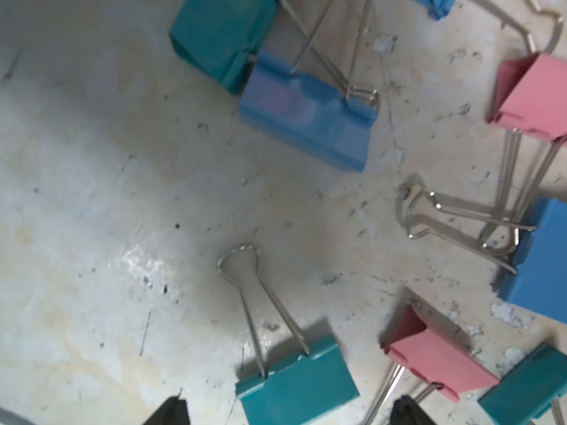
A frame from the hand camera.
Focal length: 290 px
If a gripper meant to grasp the leftmost of the small teal fold-back binder clip at (306, 386) or the blue clip at (564, 257) in the image slipped onto the other one, which did it end up grasping?
Answer: the blue clip
To put the blue clip at (564, 257) at the image centre by sliding the object itself, should it move right or left?
Answer: left
